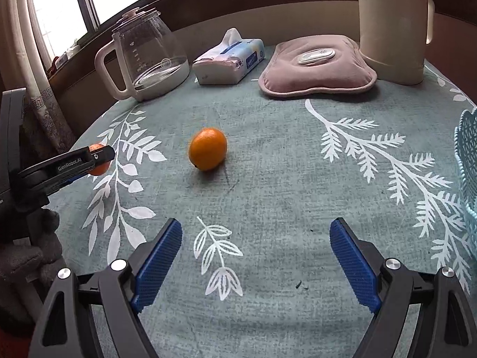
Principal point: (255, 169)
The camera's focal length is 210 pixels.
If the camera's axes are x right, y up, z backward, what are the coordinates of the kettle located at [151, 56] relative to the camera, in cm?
(-22.2, 23.3, -38.0)
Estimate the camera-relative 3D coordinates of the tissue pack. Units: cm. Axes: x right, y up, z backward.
(-4.3, 17.0, -32.7)
